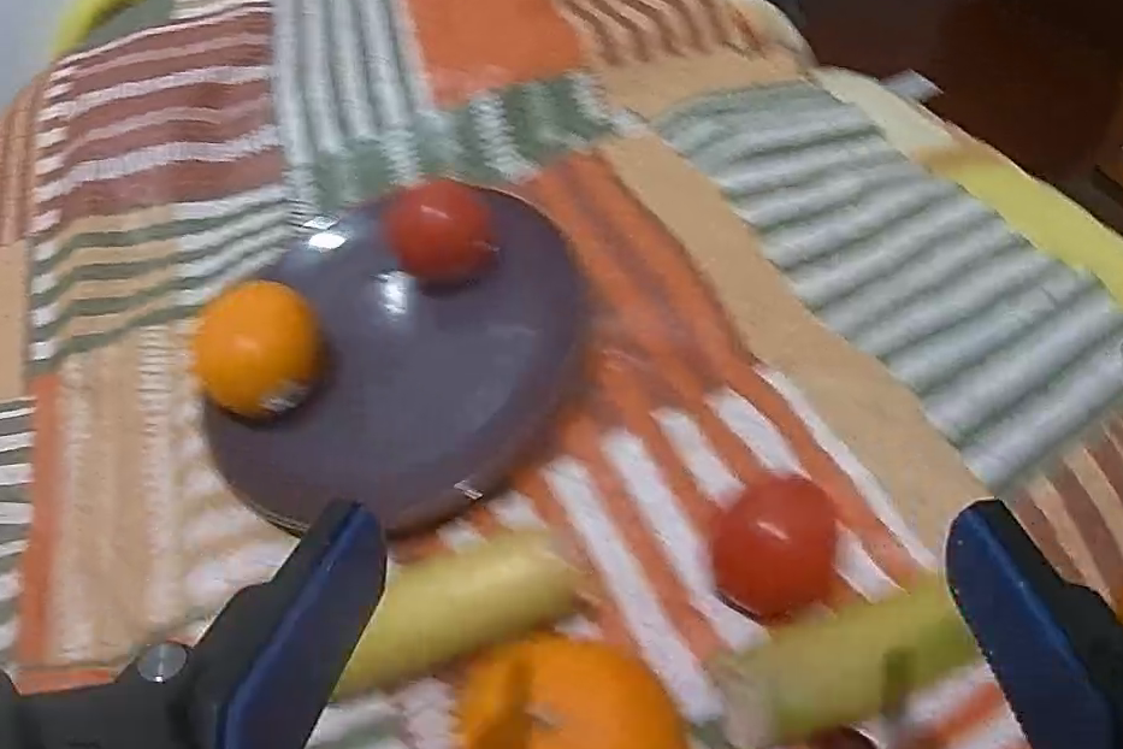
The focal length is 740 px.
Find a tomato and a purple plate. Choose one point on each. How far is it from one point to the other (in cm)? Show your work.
Tomato: pixel (436, 226), depth ≈ 31.9 cm
Purple plate: pixel (476, 395), depth ≈ 30.1 cm
Difference across the image ≈ 7.6 cm
Depth difference = 31.9 - 30.1 = 1.8 cm
Straight-line distance = sqrt(difference across the image^2 + depth difference^2) = sqrt(7.6^2 + 1.8^2) = 7.8 cm
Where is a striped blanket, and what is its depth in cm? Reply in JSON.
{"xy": [885, 299], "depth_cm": 32.5}
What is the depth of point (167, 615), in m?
0.227
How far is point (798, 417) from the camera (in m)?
0.278
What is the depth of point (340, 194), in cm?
43.1
